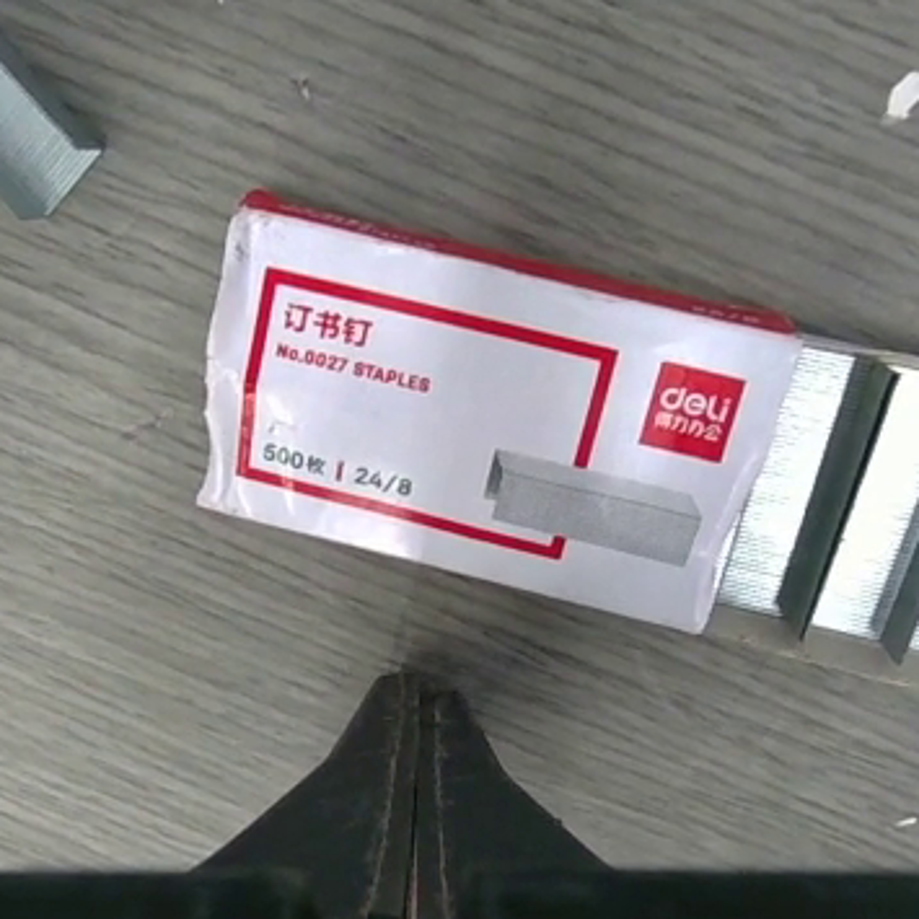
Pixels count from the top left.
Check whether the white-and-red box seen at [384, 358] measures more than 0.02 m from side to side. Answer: yes
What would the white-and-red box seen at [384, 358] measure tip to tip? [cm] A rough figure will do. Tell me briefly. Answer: The estimate for the length of the white-and-red box seen at [384, 358] is 7 cm.
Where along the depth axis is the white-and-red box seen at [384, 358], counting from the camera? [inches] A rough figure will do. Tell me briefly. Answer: In this image, the depth of the white-and-red box seen at [384, 358] is roughly 5 in.
